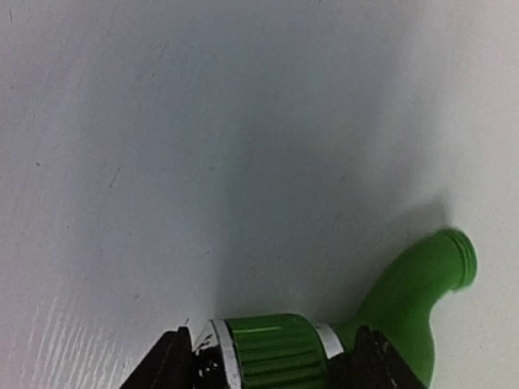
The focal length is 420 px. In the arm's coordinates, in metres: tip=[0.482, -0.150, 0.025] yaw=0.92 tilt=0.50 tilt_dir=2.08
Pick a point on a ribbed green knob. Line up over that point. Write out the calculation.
Ribbed green knob: pixel (281, 352)
Where the gripper would land: (278, 347)
Offset right in the picture: about -0.001 m
Offset up in the picture: about 0.005 m
Picture right, in the arm's axes = (cos(yaw), sin(yaw)) = (cos(0.92), sin(0.92)) = (0.606, 0.796)
Picture up, in the arm's axes = (-sin(yaw), cos(yaw)) = (-0.796, 0.606)
Move = offset right * picture right + offset up * picture up = -0.001 * (0.606, 0.796) + 0.005 * (-0.796, 0.606) = (-0.005, 0.002) m
Target = tip + move = (0.482, -0.150) + (-0.005, 0.002) = (0.477, -0.148) m
Distance to move = sqrt((-0.005)^2 + 0.002^2) = 0.005 m
Lined up already (within 0.02 m)? 0.005 < 0.02, so yes
